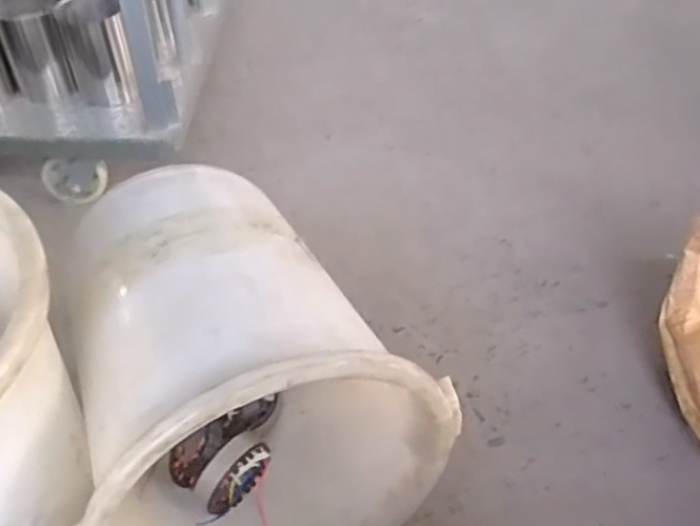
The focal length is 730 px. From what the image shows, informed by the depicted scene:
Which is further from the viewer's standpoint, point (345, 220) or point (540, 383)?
point (345, 220)

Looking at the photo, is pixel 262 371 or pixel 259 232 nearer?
pixel 262 371

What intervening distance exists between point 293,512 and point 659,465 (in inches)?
21.40

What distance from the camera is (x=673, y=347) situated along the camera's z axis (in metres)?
1.132

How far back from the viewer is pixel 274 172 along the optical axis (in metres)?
1.522

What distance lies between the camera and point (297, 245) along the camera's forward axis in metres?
0.945

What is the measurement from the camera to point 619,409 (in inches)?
43.97

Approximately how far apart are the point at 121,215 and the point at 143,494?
0.359 metres

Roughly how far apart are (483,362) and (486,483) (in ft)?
0.660

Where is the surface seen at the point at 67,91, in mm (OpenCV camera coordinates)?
(-521, -316, 1371)

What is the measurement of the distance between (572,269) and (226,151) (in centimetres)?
76.0

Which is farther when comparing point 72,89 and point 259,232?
point 72,89

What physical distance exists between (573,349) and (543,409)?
0.146m

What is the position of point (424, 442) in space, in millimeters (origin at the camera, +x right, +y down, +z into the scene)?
(93, 222, 896)

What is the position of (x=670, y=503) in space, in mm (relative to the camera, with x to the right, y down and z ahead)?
(462, 347, 1041)

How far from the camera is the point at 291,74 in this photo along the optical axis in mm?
1787

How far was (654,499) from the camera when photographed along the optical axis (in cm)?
104.9

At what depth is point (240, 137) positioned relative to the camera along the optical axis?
5.333ft

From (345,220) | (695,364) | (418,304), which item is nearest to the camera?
(695,364)

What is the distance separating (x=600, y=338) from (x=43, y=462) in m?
0.881

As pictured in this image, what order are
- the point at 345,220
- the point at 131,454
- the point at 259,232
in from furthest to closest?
1. the point at 345,220
2. the point at 259,232
3. the point at 131,454

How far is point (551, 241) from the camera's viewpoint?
57.40 inches

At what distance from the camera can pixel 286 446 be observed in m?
1.042
